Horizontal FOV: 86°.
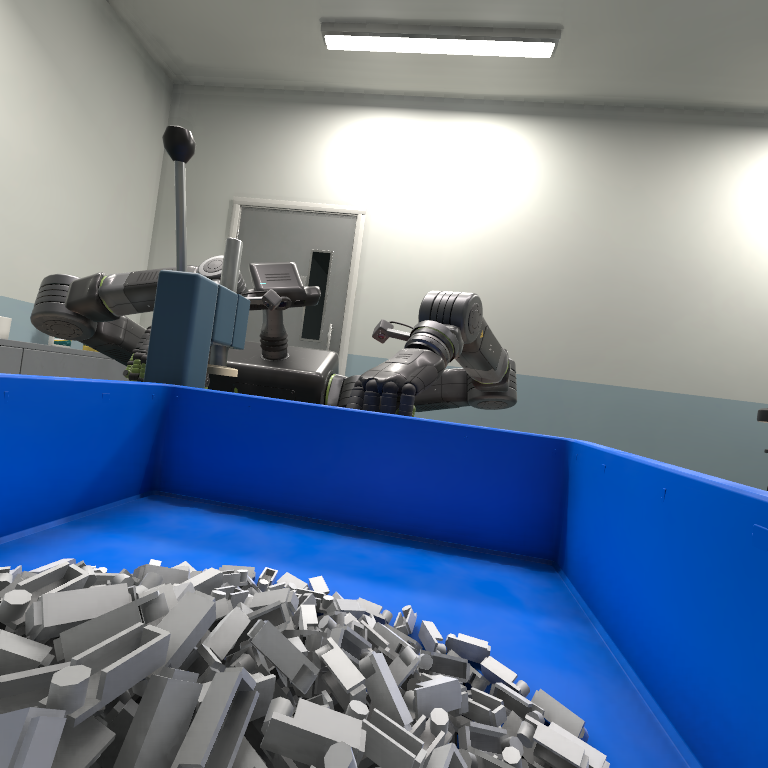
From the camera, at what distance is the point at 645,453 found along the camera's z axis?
95.57 inches

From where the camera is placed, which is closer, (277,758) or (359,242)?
(277,758)

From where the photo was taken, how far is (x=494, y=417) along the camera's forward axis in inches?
99.39

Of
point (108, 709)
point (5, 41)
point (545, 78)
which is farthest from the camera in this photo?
point (545, 78)

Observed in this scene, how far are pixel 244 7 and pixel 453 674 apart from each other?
2998mm

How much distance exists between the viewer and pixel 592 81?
2355 millimetres

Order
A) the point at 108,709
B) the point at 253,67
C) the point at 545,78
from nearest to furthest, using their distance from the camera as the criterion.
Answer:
the point at 108,709
the point at 545,78
the point at 253,67

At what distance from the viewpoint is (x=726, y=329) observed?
240.6cm

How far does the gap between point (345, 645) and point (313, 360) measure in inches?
35.02

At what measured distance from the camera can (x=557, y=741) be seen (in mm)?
136

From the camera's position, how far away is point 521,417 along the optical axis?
2.508 meters

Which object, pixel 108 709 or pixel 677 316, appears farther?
pixel 677 316

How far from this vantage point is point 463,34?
2.110 m

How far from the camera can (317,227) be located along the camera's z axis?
2685mm

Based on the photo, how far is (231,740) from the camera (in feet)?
0.253

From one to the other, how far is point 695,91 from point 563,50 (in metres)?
0.836

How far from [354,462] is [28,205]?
8.122 feet

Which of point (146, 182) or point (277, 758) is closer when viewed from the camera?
point (277, 758)

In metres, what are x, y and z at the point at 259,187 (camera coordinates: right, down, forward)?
(-0.827, -1.305, 2.734)

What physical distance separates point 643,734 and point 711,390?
287.5 centimetres

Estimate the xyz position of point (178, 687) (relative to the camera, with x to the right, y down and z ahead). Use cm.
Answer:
(-3.9, 5.7, 7.8)

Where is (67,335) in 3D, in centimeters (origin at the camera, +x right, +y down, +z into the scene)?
(-58.4, -9.0, 76.0)

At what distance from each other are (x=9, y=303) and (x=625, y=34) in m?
3.254
